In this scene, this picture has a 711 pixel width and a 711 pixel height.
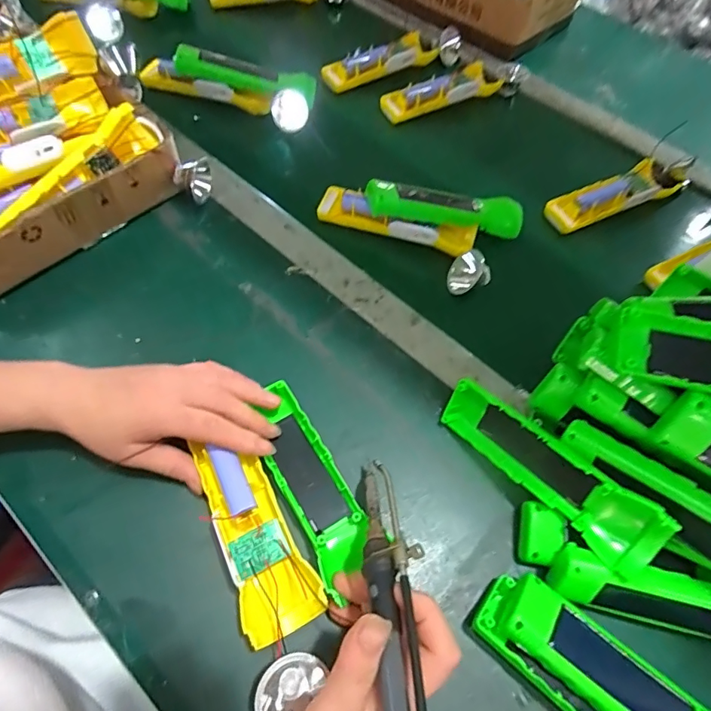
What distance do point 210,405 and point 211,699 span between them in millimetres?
180

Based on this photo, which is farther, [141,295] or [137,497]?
[141,295]

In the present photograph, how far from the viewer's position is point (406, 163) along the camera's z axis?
666 mm

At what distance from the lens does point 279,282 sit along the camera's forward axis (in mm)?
439

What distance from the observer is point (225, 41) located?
71.6cm

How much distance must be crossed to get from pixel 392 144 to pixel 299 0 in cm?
29.8

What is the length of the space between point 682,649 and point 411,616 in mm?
218

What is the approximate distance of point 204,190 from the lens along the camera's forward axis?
472mm

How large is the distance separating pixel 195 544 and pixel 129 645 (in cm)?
6.8

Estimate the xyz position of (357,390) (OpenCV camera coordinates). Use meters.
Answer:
(0.002, 0.029, 0.381)

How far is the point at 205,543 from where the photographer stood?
1.053 ft

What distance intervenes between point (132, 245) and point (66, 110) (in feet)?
0.46

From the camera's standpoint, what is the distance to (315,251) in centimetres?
45.2

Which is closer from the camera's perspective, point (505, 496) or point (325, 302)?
point (505, 496)

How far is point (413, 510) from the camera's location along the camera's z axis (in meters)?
0.34

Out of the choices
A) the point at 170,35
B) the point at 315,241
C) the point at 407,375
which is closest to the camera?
the point at 407,375

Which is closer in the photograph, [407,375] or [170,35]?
[407,375]

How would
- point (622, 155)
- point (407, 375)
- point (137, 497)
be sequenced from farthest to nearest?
point (622, 155)
point (407, 375)
point (137, 497)

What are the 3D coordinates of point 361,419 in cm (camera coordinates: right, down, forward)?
(0.5, 5.2, 37.2)

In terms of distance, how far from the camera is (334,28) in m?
0.73

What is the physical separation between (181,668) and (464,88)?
0.67m

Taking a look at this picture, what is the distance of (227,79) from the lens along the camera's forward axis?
54.5 centimetres

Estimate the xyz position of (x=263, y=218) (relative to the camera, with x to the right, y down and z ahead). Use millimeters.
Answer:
(-95, -143, 475)
